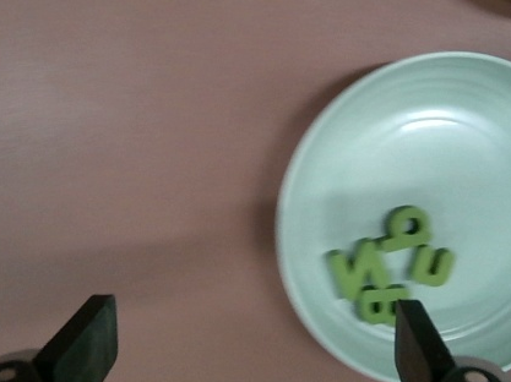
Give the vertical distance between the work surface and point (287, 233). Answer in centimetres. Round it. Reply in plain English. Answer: Its height is 2 cm.
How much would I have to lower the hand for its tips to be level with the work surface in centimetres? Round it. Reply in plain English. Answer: The drop is 12 cm.
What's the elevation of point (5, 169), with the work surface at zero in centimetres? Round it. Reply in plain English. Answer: Its height is 0 cm.
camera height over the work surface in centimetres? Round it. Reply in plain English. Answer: It's 28 cm up.
